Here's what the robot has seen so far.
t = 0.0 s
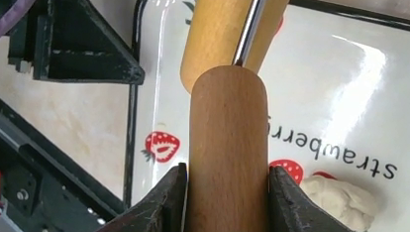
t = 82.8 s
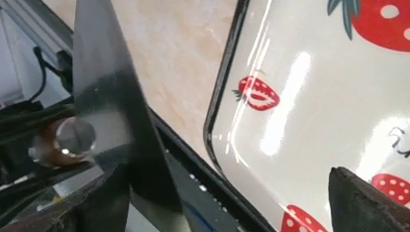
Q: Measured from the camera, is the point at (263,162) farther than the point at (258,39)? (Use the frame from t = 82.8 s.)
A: yes
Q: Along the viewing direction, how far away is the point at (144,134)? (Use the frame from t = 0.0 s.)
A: 0.406 m
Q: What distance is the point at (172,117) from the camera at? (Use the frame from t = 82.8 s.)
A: 0.464 m
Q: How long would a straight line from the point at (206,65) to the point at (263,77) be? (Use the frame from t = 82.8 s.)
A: 0.070 m
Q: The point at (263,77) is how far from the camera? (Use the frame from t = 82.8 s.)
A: 0.316 m
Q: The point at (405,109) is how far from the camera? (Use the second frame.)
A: 0.235 m
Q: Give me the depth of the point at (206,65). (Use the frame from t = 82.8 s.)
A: 0.370 m
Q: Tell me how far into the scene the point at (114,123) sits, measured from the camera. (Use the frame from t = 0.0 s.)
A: 0.437 m
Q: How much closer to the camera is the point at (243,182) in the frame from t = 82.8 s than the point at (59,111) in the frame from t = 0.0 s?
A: 0.086 m
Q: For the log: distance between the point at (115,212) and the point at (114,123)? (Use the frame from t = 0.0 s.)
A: 0.107 m
